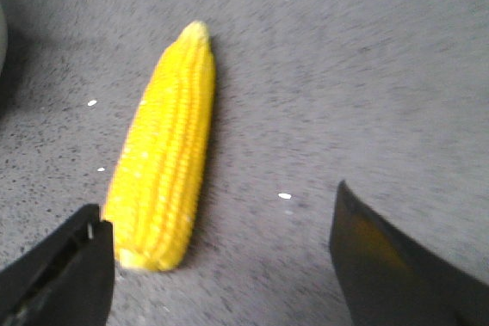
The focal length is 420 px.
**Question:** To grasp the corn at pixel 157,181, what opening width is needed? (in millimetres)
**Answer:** 50 millimetres.

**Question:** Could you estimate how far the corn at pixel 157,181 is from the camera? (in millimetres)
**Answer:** 239 millimetres.

